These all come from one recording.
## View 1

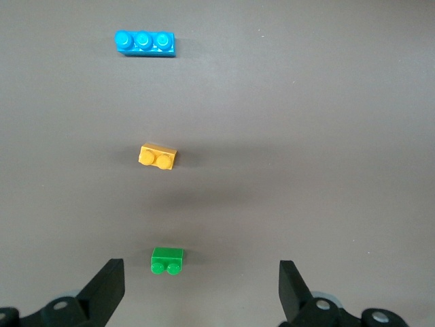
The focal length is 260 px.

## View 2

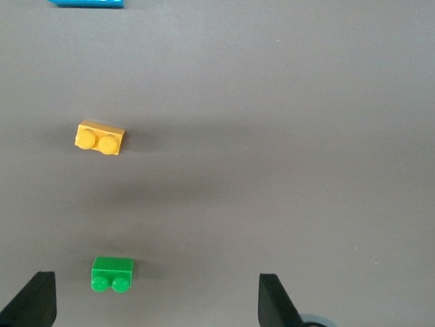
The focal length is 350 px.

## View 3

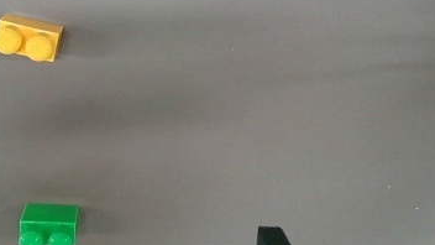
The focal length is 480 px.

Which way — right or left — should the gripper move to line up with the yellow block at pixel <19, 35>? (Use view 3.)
left
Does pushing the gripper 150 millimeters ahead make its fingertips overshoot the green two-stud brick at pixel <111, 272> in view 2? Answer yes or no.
no
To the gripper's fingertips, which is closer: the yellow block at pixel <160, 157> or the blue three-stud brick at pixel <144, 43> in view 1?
the yellow block
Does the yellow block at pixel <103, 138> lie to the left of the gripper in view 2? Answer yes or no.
yes
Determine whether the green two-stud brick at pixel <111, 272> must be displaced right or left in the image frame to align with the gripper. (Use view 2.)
right
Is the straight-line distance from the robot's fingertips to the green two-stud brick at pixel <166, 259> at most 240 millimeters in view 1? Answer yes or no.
no
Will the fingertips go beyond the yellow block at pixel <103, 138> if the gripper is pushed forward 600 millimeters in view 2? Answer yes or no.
yes
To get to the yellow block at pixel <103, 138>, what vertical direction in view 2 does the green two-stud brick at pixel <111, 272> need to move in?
up
